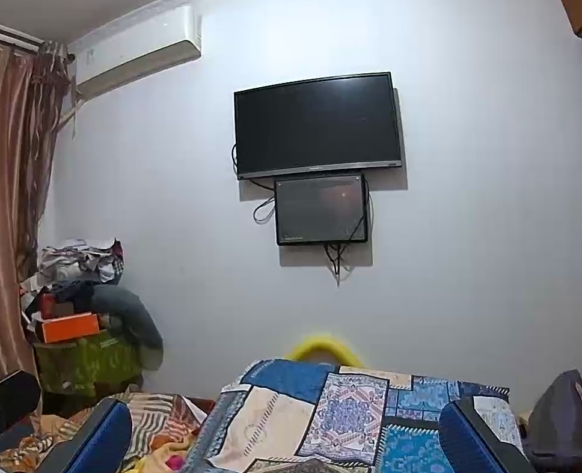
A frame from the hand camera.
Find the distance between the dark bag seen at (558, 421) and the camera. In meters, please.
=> 1.111 m
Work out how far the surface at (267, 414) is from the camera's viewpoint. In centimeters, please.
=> 79.6 cm
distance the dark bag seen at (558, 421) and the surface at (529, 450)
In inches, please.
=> 7.0 in
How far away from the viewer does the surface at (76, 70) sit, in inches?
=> 79.7 in
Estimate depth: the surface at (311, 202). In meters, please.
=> 1.576 m
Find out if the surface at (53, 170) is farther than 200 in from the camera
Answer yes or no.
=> No
